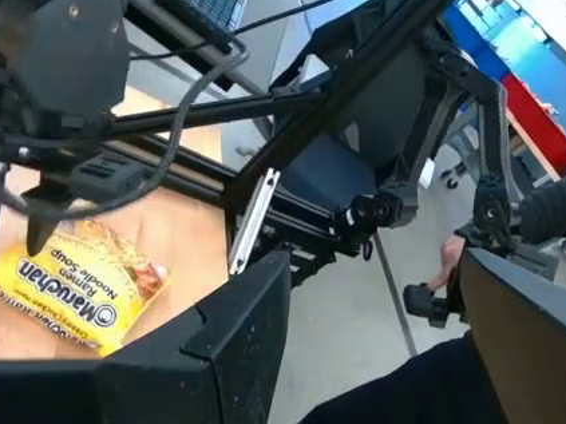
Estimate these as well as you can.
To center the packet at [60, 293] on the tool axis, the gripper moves 24.9 cm left and 16.0 cm down.
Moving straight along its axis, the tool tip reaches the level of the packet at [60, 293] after 22.4 cm.
